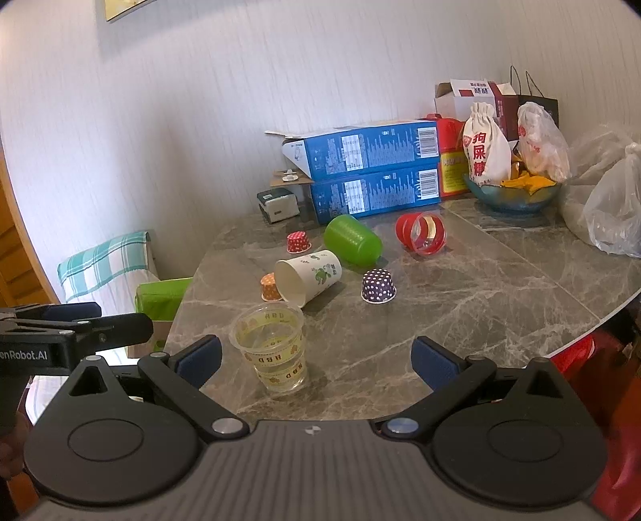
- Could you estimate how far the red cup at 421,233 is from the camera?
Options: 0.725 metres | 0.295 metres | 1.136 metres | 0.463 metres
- 0.463 metres
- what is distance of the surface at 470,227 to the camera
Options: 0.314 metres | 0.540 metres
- 0.540 metres
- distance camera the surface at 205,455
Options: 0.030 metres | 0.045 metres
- 0.045 metres
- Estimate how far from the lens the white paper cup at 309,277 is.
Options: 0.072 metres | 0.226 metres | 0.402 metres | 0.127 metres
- 0.402 metres
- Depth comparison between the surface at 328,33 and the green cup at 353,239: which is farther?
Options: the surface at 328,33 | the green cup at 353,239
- the surface at 328,33
